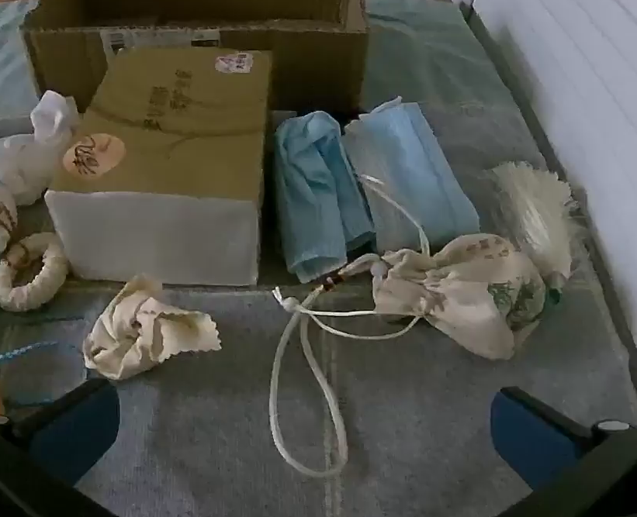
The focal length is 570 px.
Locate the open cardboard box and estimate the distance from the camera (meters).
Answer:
(202, 32), 0.320 meters

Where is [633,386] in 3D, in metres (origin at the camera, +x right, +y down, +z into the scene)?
(0.156, 0.063, 0.250)

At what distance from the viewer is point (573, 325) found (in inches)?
10.72

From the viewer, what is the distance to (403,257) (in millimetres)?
250

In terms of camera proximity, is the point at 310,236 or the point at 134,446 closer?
the point at 134,446

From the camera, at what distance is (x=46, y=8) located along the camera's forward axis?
339 mm

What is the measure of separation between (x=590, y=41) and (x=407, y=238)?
0.189 metres

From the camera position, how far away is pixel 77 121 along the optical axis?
0.322 metres

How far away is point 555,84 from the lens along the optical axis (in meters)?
0.374

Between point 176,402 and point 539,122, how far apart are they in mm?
323

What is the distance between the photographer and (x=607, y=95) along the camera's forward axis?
30.7 centimetres

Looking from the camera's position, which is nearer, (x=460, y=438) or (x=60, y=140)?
(x=460, y=438)

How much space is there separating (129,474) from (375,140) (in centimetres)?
20.3

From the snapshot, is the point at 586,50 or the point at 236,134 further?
the point at 586,50

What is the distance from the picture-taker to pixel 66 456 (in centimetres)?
9.7

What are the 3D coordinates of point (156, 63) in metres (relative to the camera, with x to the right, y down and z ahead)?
(-0.088, -0.107, 0.295)

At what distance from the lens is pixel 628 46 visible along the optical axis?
27.9 cm

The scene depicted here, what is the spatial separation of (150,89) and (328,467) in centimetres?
20.0
